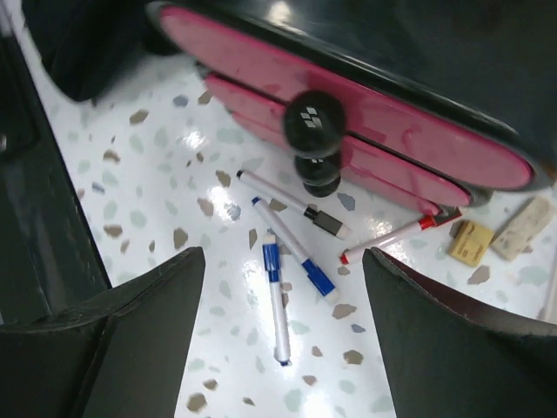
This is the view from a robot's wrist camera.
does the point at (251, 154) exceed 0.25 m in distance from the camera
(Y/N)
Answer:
Y.
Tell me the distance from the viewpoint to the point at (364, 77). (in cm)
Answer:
12.7 cm.
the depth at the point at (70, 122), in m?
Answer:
0.347 m.
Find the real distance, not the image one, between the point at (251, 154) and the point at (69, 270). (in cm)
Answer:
20.9 cm.
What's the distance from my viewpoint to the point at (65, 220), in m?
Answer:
0.333 m.
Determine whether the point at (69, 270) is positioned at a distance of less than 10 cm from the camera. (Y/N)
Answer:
N.
